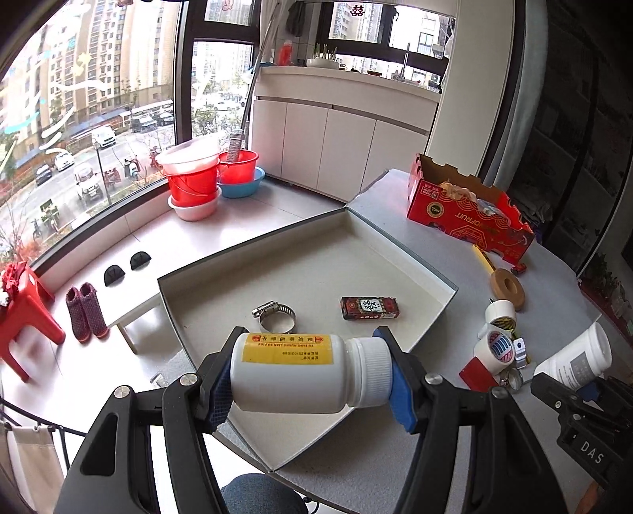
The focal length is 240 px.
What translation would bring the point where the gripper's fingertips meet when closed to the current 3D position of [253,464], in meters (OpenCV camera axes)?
(-0.045, 0.120, 0.013)

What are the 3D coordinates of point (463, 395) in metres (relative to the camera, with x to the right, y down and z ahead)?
(0.057, 0.047, 0.068)

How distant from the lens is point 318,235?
351 mm

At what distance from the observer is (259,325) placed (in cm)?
23.4

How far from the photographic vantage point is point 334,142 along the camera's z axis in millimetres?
1263

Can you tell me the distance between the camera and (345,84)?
3.312ft

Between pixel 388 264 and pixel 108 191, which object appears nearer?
pixel 388 264

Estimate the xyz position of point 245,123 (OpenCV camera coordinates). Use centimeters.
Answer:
(-41.3, -93.6, 131.3)

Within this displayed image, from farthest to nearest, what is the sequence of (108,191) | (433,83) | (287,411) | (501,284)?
(433,83) > (108,191) > (501,284) > (287,411)

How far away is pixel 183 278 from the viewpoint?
0.770ft

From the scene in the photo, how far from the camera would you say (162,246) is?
1089 millimetres

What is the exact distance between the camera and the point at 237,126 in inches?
54.73

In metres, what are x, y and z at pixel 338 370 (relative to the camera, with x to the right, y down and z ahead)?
(0.010, 0.037, 0.083)

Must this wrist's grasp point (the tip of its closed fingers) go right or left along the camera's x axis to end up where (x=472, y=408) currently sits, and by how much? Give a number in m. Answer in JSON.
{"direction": "right", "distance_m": 0.057}

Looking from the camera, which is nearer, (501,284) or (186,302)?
(186,302)

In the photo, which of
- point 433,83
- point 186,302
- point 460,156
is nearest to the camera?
point 186,302

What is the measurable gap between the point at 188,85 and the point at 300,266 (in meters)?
1.44

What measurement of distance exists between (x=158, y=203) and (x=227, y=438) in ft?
4.85

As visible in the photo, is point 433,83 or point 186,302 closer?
point 186,302

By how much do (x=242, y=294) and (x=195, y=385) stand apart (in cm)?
19.0

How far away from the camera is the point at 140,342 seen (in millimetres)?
706

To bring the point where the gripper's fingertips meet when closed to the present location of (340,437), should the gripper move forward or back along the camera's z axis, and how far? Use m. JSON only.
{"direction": "forward", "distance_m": 0.038}

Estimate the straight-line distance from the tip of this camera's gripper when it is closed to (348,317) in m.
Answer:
0.13

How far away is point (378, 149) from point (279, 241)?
1121 millimetres

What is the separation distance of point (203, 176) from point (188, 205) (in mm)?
186

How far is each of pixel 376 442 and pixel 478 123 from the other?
115.6 centimetres

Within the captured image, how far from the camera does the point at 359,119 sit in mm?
1104
